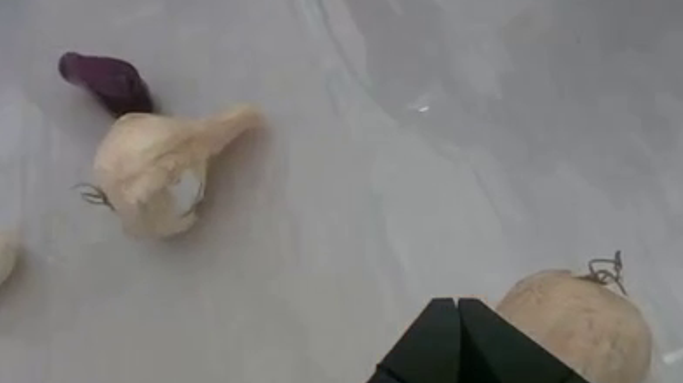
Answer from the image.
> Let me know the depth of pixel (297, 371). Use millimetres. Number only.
181
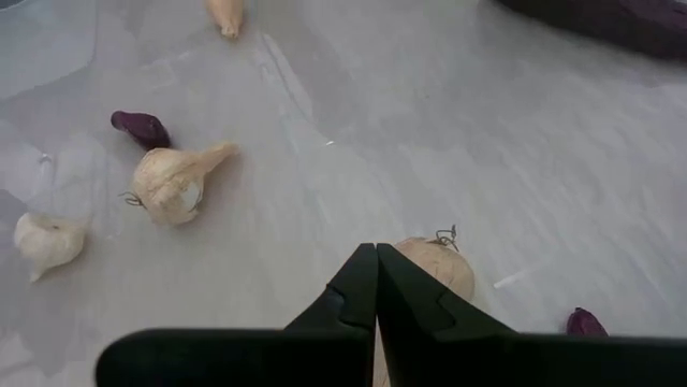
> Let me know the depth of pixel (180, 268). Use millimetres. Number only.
202
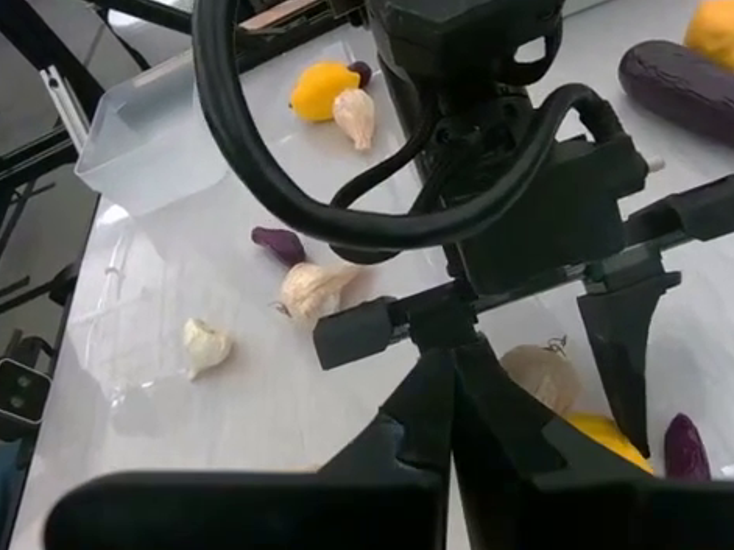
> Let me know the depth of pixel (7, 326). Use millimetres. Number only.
2125
